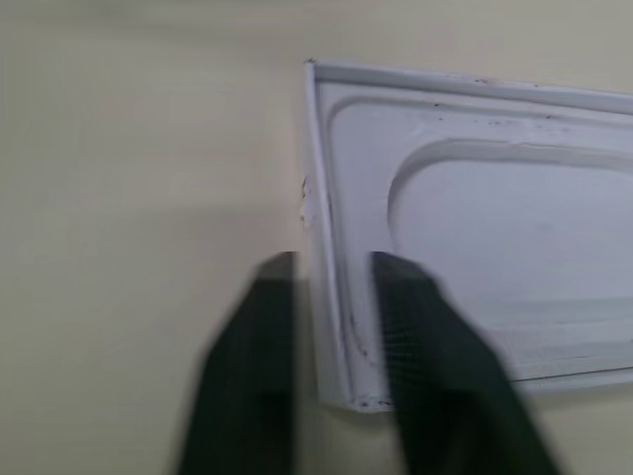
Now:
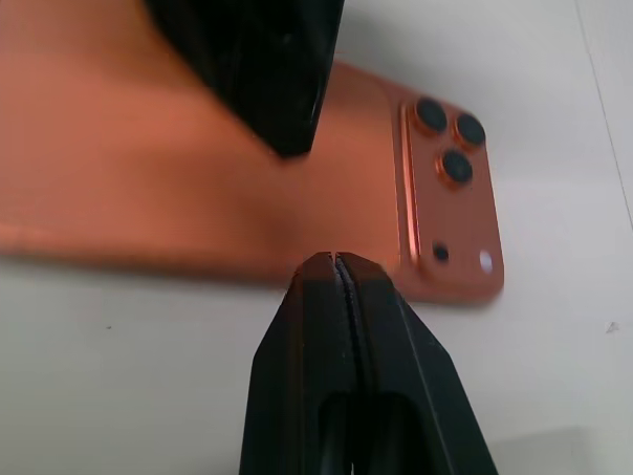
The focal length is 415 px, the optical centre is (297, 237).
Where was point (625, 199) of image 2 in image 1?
out of view
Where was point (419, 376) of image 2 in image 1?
on the gripper
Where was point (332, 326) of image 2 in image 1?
on the gripper
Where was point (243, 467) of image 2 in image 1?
on the gripper
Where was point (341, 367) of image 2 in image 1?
on the gripper
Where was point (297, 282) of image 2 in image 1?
on the gripper
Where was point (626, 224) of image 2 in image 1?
out of view
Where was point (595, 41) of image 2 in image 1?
out of view
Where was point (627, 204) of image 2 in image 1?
out of view
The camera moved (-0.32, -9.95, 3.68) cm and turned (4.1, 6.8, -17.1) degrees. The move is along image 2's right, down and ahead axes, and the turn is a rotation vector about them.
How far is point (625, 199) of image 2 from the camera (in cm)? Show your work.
In image 1: out of view, so can't triangulate
Depth by eye: about 22.8 cm
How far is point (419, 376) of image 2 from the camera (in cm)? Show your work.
In image 1: it moves with the camera, so can't triangulate
Depth by eye: about 5.9 cm
